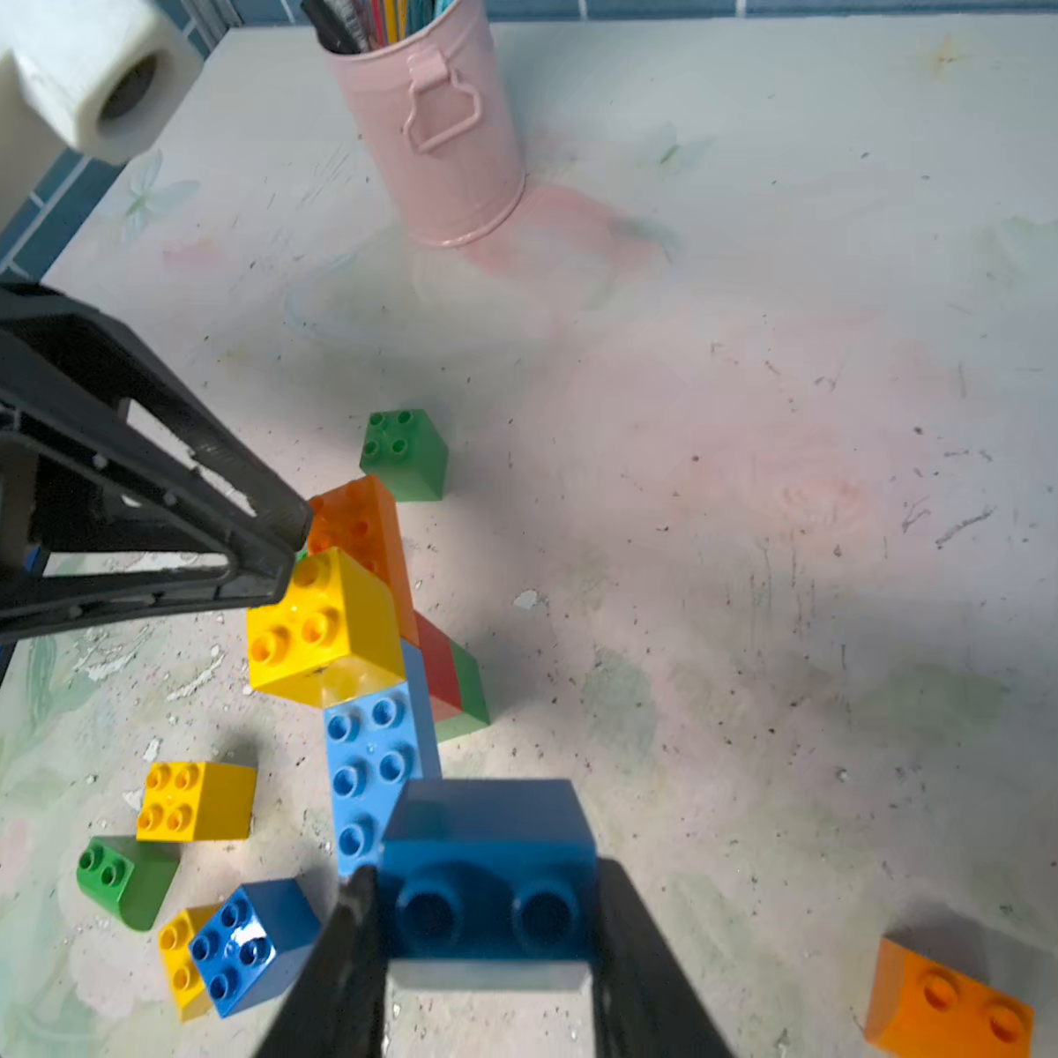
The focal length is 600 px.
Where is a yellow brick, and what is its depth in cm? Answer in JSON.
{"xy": [320, 641], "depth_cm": 16.2}
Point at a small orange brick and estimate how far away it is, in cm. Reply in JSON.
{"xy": [937, 1016], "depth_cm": 18.0}
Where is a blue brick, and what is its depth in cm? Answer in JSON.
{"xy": [249, 953], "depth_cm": 23.8}
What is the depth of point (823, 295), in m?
0.31
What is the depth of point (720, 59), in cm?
40.3
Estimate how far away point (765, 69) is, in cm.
38.8
